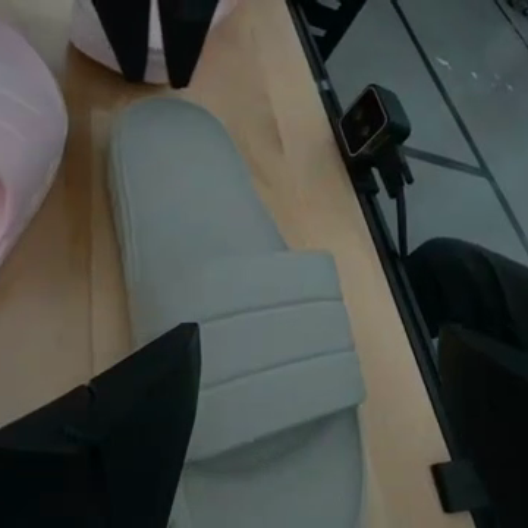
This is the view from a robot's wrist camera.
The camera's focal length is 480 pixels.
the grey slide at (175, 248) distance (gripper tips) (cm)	14
